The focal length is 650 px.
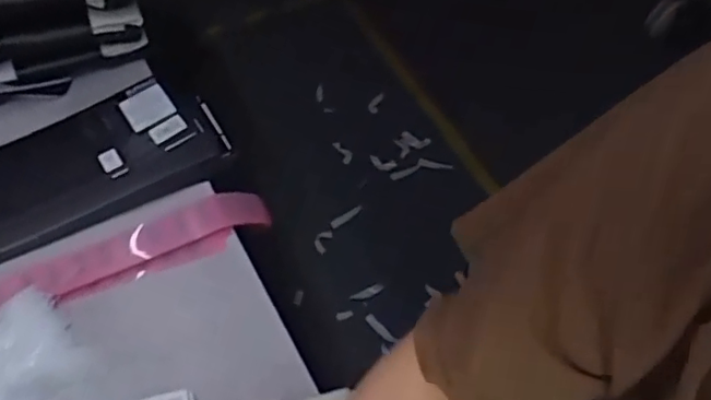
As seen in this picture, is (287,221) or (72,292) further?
(287,221)

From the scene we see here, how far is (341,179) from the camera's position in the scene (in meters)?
1.81

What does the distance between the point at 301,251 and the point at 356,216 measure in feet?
0.62

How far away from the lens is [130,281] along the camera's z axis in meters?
0.72

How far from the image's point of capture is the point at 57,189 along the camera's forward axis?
0.76 meters

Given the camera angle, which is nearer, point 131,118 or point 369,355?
point 131,118

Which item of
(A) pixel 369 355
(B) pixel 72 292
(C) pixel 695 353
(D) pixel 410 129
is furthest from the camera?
(D) pixel 410 129

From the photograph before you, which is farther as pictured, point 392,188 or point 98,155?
point 392,188

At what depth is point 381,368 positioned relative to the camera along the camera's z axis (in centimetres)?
41.9

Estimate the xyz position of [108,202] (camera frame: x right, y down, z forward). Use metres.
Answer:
(-0.298, 0.003, 0.758)

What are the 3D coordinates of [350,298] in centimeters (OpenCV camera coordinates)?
(-1.7, 24.2, 160.7)

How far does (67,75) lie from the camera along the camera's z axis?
86.3cm

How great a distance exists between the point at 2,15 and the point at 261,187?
0.97m

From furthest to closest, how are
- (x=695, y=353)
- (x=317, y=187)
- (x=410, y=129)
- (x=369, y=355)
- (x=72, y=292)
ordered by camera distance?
(x=410, y=129) → (x=317, y=187) → (x=369, y=355) → (x=72, y=292) → (x=695, y=353)

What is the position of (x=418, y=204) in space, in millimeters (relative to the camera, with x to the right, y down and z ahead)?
(172, 13, 1826)

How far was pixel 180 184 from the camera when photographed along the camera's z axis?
2.598 ft

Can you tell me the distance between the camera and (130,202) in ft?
2.52

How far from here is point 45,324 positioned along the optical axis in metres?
0.65

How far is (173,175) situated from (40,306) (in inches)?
8.50

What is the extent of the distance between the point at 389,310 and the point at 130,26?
3.270 ft

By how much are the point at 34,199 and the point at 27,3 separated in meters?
0.24

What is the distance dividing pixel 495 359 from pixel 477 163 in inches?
63.72

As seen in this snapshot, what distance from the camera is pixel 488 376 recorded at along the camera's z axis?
35.3cm
